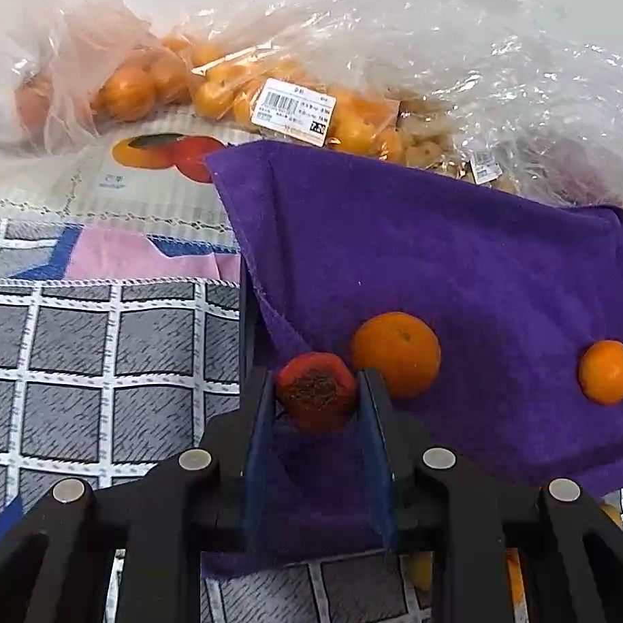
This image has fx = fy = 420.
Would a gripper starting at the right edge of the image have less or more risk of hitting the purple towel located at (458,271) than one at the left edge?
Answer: more
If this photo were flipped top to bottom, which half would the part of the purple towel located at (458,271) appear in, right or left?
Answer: right
